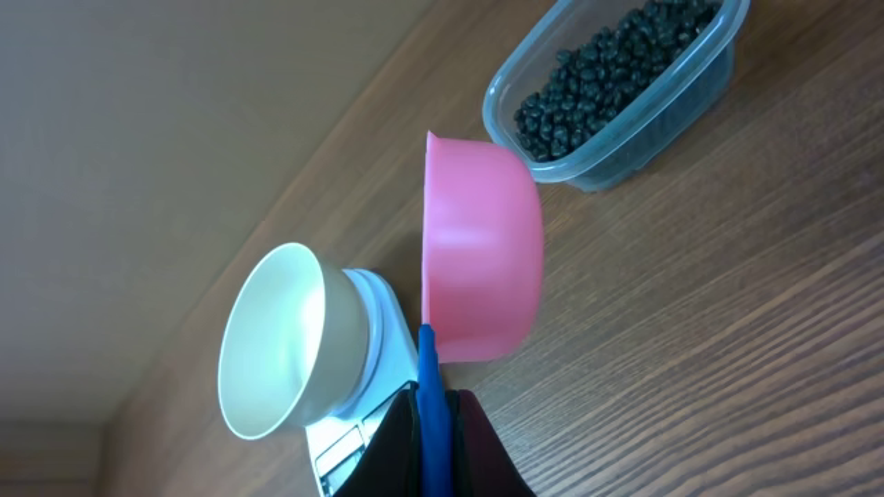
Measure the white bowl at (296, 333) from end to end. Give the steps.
Actual size ~ 15.2 cm
Edges: (260, 437), (326, 262)
Apparent size = sqrt((326 - 260)**2 + (437 - 262)**2) = 187 px
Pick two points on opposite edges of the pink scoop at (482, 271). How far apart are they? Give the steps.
Actual size ~ 6.7 cm
Edges: (480, 360), (485, 142)
Apparent size = sqrt((485 - 480)**2 + (360 - 142)**2) = 218 px
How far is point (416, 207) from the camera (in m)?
0.463
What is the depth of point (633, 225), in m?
0.303
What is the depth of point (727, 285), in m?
0.255
